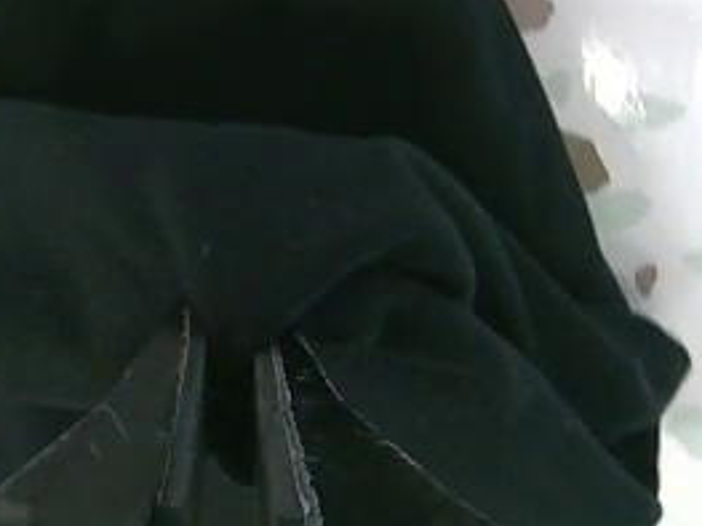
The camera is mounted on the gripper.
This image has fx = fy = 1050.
the spot at pixel [38, 377] vs the spot at pixel [537, 303] nearer camera	the spot at pixel [38, 377]
the spot at pixel [57, 196] vs the spot at pixel [649, 84] nearer camera	the spot at pixel [57, 196]
the spot at pixel [548, 254] camera distance	24 centimetres
the spot at pixel [222, 110] camera range	25 centimetres
camera depth of the spot at pixel [196, 76]	25 centimetres
dist the spot at pixel [196, 76] to the spot at pixel [222, 110]	1 centimetre
